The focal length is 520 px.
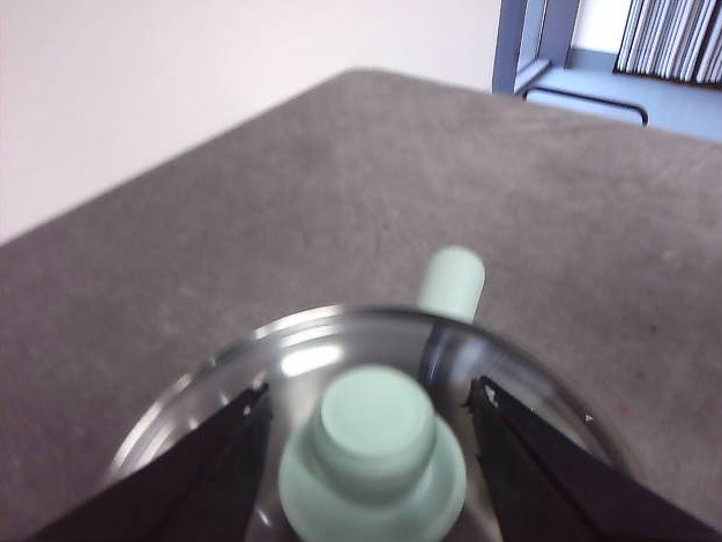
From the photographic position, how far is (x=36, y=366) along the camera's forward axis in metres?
0.389

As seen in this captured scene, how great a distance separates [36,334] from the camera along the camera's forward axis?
41.5 centimetres

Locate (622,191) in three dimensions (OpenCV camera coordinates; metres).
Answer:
(0.280, -0.086, 0.559)

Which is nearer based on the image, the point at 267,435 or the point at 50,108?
the point at 267,435

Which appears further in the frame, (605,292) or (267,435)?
(605,292)

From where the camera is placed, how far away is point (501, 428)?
0.096 m

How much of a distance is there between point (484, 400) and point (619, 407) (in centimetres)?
29.3

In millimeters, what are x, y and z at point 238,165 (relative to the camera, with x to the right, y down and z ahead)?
(-143, -123, 619)

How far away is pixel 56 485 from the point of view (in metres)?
0.316

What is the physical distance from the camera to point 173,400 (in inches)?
7.16

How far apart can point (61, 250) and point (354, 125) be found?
381 millimetres

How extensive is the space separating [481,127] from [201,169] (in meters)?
0.357

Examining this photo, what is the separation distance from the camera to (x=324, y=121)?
71.3 cm

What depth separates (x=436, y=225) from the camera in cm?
51.9

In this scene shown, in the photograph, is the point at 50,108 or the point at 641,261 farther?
the point at 50,108

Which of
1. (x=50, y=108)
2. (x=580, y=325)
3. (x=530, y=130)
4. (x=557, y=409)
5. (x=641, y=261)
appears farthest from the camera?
(x=530, y=130)

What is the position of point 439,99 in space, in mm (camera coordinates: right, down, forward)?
(115, -250, 764)

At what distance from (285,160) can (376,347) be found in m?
0.452

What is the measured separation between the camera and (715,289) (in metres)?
0.436

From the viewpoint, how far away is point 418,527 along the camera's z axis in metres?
0.127

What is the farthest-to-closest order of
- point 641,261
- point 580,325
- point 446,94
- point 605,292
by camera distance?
point 446,94, point 641,261, point 605,292, point 580,325

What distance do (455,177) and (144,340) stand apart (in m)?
0.365

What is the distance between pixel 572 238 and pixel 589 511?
1.522 ft
